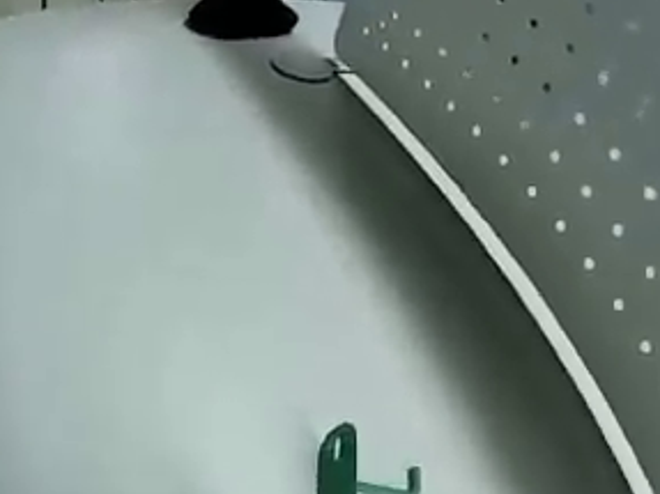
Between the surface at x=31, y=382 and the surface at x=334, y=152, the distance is 0.223m.
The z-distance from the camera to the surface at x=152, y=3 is 0.417m.
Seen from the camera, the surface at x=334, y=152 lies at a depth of 0.308m.
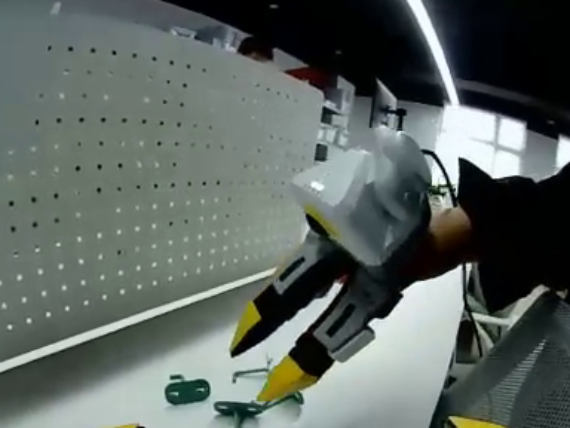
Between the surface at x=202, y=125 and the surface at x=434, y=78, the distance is 5.159m.
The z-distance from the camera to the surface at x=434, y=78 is 4.371m.
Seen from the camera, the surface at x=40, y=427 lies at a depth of 0.166m.
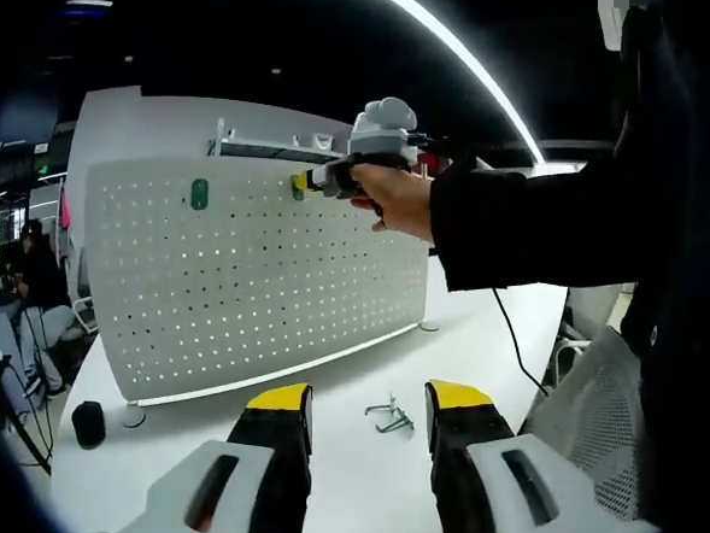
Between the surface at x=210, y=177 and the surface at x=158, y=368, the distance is 0.299m.
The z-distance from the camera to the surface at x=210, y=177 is 0.310m.
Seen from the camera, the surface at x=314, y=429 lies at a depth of 0.293m.
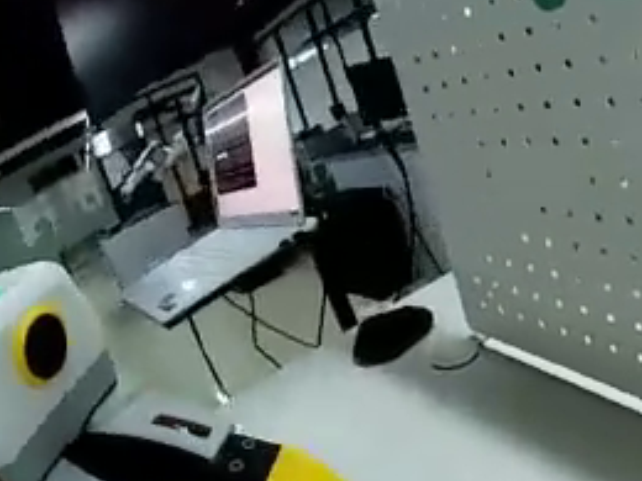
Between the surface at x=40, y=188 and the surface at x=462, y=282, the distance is 5.959m.
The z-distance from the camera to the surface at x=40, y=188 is 5.368m.
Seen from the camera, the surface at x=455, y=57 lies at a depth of 0.377m.
